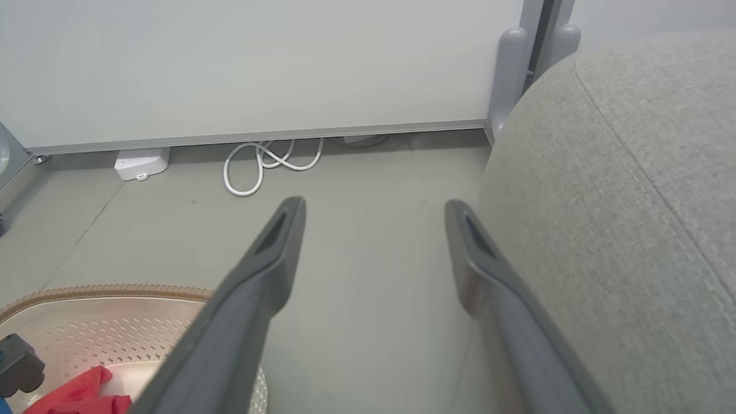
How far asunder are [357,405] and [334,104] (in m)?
0.45

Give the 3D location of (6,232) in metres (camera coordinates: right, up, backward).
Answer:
(-0.680, -0.049, -0.645)

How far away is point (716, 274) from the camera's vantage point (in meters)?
0.12

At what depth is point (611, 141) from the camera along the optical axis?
18.6cm

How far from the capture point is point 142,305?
0.36 meters

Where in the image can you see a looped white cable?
[266, 161]

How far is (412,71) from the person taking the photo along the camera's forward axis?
1.825 feet

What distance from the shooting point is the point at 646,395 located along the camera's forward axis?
5.12 inches

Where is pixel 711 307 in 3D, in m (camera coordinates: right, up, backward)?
(0.124, -0.037, -0.120)

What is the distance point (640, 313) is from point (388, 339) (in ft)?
1.17

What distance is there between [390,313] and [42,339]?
15.69 inches

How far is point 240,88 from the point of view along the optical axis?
58.5 centimetres

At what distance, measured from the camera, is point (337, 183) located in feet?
2.16

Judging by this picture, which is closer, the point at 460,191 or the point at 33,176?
the point at 460,191

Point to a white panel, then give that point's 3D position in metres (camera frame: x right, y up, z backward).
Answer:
(245,29), at (-0.184, 0.265, -0.512)

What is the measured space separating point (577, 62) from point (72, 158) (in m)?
0.98

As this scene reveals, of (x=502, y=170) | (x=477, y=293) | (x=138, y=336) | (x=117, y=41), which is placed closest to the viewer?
(x=477, y=293)

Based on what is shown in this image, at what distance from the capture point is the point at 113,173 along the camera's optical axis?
73.4 cm

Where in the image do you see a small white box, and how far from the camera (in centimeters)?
(141, 164), 70.4 centimeters

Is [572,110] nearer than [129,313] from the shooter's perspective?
Yes
